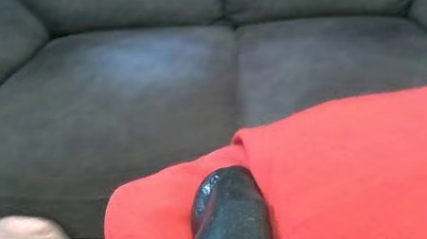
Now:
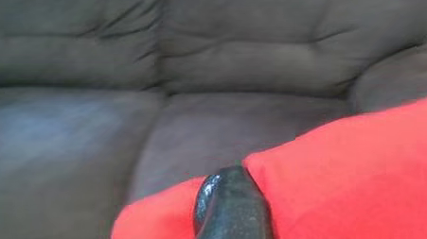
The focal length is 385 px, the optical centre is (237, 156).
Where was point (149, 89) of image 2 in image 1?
[215, 23]
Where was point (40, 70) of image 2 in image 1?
[111, 12]
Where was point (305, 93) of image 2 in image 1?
[368, 13]
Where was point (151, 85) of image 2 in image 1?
[217, 19]
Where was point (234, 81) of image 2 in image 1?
[299, 7]
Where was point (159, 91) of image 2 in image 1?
[226, 24]
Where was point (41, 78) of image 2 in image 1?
[113, 21]
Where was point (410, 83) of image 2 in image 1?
out of view
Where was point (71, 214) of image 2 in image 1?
[200, 129]
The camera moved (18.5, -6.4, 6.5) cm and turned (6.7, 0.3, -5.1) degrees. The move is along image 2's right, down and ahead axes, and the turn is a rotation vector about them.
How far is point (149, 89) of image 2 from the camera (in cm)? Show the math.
Match in image 1: (215, 23)
Lens distortion: small
With the camera's turn undone = (215, 23) rotated by (-6.7, -0.3, 5.1) degrees = (223, 70)
Parallax in x = 223 − 149 = 74 px
Pixels from centre = 223 − 237 = -14 px
Depth = (focal length × move right − pixels from centre × move ahead) / parallax = (385 × 18.5 − (-14) × 6.5) / 74 = (7122.5 − (-91)) / 74 = 7213.5 / 74 = 97.5 cm
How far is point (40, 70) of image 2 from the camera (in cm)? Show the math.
Match in image 1: (111, 12)
Lens distortion: small
With the camera's turn undone = (111, 12) rotated by (-6.7, -0.3, 5.1) degrees = (124, 51)
Parallax in x = 124 − 40 = 84 px
Pixels from centre = 124 − 237 = -113 px
Depth = (focal length × move right − pixels from centre × move ahead) / parallax = (385 × 18.5 − (-113) × 6.5) / 84 = (7122.5 − (-734.5)) / 84 = 7857 / 84 = 93.5 cm
